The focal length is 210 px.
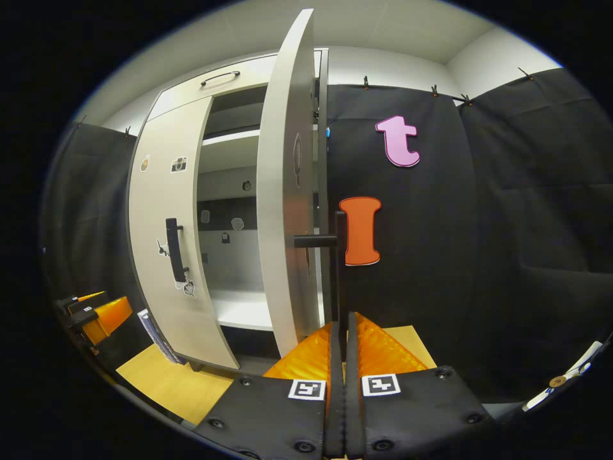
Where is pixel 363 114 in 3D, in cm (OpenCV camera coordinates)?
(21.8, -55.7, 71.3)

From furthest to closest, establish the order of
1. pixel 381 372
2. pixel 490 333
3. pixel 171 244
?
pixel 490 333 > pixel 171 244 > pixel 381 372

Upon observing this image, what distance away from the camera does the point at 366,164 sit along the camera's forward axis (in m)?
0.72

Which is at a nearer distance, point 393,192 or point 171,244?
point 171,244

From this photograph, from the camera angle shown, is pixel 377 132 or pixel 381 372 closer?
pixel 381 372

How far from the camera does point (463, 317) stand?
726 mm

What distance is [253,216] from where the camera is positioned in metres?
0.71

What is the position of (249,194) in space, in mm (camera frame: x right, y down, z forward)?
(-205, -143, 706)

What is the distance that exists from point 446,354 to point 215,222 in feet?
4.17

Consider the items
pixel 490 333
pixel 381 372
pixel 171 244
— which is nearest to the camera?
pixel 381 372

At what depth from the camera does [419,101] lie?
2.311ft

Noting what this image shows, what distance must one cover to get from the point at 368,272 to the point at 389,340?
0.70 meters

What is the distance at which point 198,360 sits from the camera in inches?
11.07

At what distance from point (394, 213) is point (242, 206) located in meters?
0.57

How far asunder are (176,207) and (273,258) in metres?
0.20

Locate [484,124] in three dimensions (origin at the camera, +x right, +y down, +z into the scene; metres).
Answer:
(0.864, -0.632, 0.596)

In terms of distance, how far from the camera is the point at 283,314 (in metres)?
0.12

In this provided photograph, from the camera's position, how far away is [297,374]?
0.233 feet

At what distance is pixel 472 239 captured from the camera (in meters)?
0.73

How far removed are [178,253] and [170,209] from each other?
0.07 meters

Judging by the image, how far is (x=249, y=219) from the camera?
713 mm

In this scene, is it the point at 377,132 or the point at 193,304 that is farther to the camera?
the point at 377,132

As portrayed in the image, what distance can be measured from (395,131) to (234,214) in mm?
749
